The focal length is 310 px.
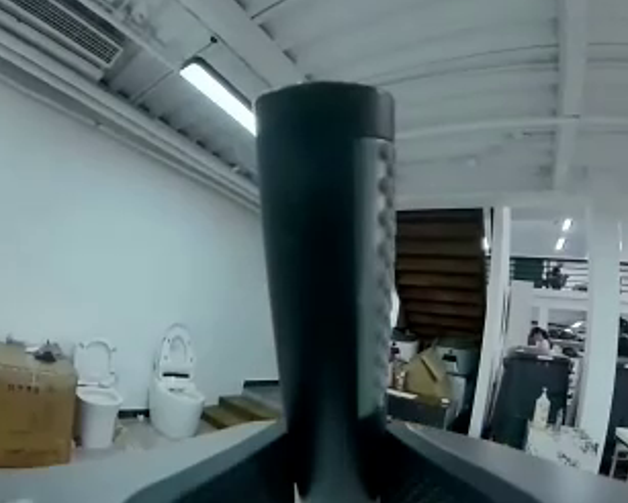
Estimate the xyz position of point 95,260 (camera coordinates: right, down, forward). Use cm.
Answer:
(-193.4, 5.4, 246.3)

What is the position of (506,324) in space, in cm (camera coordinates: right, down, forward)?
(228.8, 84.5, 321.2)

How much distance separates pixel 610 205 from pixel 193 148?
12.223 feet

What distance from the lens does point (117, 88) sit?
246.2cm

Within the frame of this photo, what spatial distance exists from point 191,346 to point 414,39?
3278 millimetres

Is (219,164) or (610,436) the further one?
(219,164)

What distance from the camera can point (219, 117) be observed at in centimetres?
273.4

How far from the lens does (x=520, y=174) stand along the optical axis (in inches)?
95.62

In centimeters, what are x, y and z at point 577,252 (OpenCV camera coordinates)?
(677.1, -9.0, 639.0)

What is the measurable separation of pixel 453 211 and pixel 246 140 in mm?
2374

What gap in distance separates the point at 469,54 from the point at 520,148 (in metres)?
1.040

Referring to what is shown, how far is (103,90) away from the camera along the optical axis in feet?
6.704

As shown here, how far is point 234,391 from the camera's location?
3701 millimetres

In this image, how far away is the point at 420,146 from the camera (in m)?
2.551

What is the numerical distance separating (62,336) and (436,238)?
400.2cm

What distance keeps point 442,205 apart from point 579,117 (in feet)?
5.330

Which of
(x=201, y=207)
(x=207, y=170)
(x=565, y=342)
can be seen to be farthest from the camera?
(x=565, y=342)

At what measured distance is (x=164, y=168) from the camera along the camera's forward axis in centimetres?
298.8

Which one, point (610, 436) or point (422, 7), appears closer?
point (422, 7)

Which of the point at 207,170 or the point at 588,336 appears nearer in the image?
the point at 588,336

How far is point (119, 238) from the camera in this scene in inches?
104.18

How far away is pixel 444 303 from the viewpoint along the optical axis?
4138mm

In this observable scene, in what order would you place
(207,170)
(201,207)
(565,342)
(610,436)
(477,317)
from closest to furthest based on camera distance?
1. (610,436)
2. (207,170)
3. (201,207)
4. (477,317)
5. (565,342)
